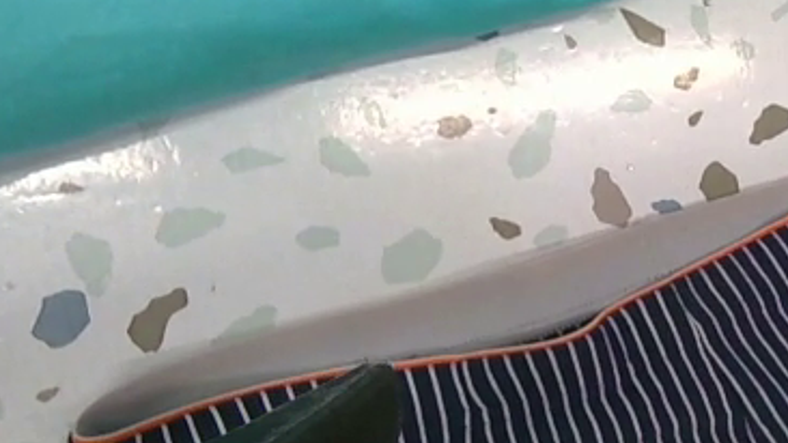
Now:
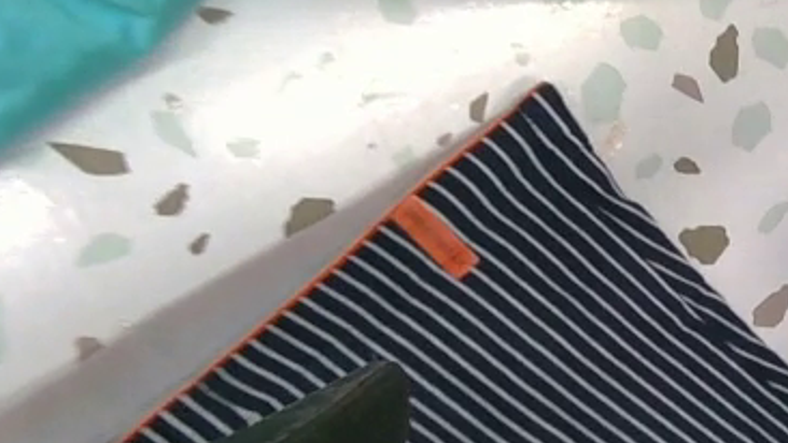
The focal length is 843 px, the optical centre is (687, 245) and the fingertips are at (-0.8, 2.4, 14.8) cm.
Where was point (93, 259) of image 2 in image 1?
[623, 107]
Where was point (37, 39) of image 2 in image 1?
out of view
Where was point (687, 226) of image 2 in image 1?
out of view
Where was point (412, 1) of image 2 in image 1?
out of view
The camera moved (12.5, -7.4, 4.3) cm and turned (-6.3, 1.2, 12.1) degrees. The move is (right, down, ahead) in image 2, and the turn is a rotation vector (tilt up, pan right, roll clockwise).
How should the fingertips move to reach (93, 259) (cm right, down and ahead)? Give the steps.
Match in image 1: (623, 107)
Lens distortion: small
Without the rotation = (623, 107) rotated by (6.3, -1.2, -12.1) degrees = (565, 29)
Disparity in x = 565 - 93 = 472 px
Pixels from centre = 565 - 687 = -122 px
Depth = (focal length × move right - pixels from centre × move ahead) / disparity = (843 × 12.5 - (-122) × 4.3) / 472 = (10537.5 - (-524.6)) / 472 = 11062.1 / 472 = 23.4 cm
Right of the camera ≈ -16.8 cm
Down from the camera ≈ 0.4 cm
From the fingertips = (right, down, depth) - fingertips = (-16.8, 0.4, 23.4) - (-0.8, 2.4, 14.8) = (-16.0, -2.0, 8.6) cm
Would the fingertips close on that exact spot? no
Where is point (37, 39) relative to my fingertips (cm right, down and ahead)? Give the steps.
Match in image 1: out of view, so can't triangulate
Estimated depth ≈ 19.8 cm
Right of the camera ≈ -15.5 cm
Down from the camera ≈ -4.9 cm
From the fingertips = (right, down, depth) - fingertips = (-15.5, -4.9, 19.8) - (-0.8, 2.4, 14.8) = (-14.7, -7.3, 5.0) cm
Would the fingertips close on that exact spot? no
